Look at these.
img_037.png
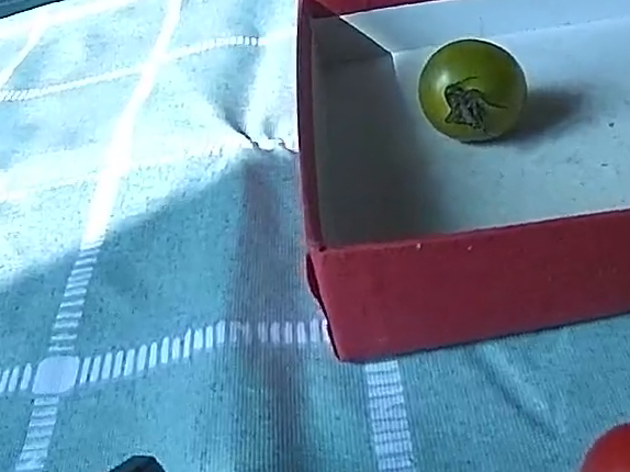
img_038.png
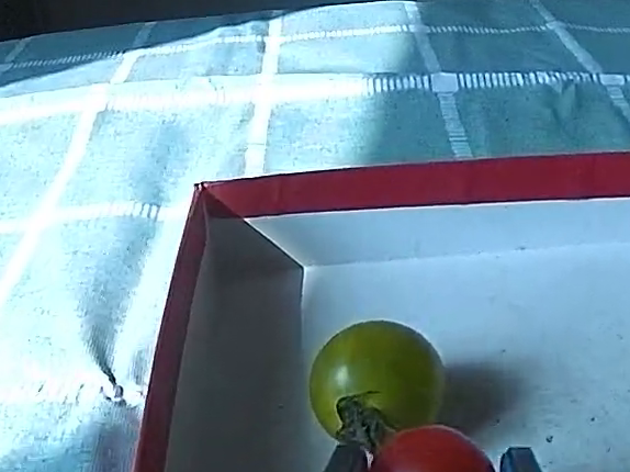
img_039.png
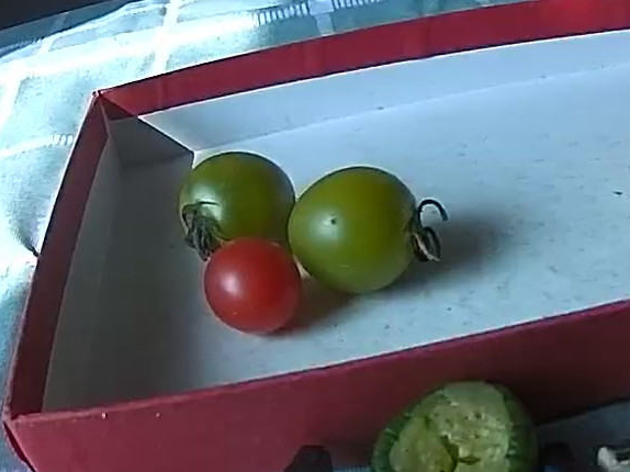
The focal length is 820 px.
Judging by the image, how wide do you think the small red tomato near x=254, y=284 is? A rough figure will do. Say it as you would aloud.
three centimetres
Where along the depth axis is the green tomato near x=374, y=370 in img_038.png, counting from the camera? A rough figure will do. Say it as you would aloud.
twenty centimetres
